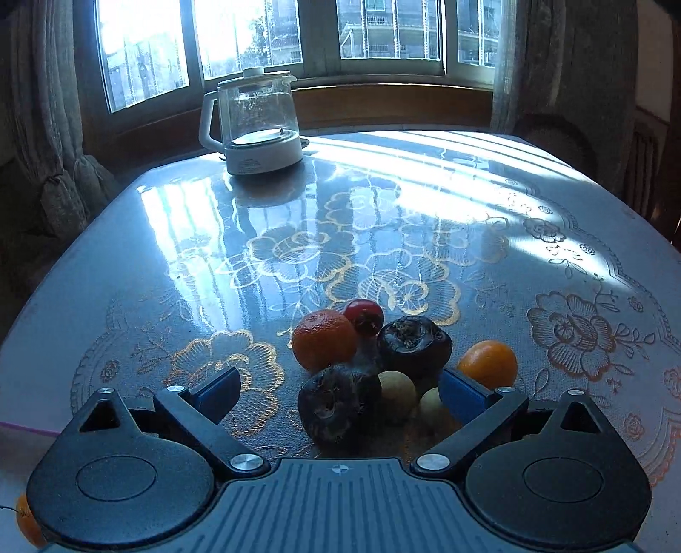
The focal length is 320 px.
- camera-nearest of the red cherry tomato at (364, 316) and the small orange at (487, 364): the small orange
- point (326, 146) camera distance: 57.6 centimeters
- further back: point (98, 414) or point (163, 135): point (163, 135)
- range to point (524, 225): 32.0 centimeters
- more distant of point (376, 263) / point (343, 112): point (343, 112)
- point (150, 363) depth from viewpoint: 20.6 centimeters
